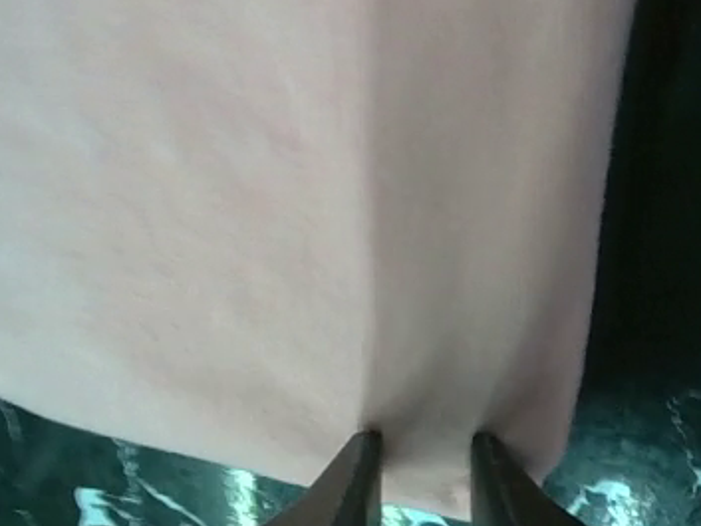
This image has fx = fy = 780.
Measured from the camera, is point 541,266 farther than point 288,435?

no

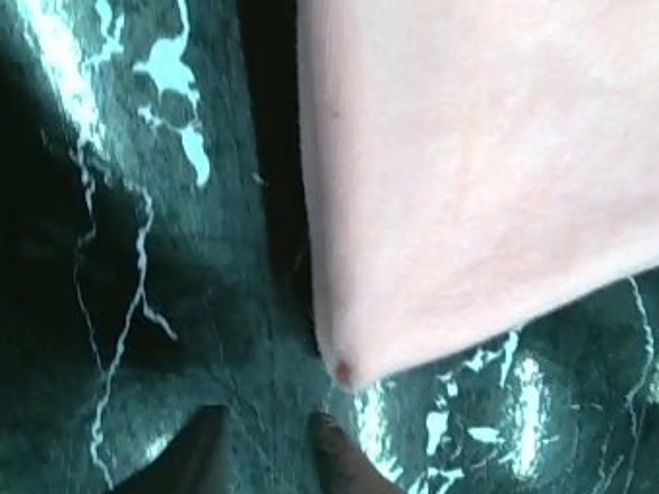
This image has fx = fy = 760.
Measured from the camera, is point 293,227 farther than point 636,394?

no

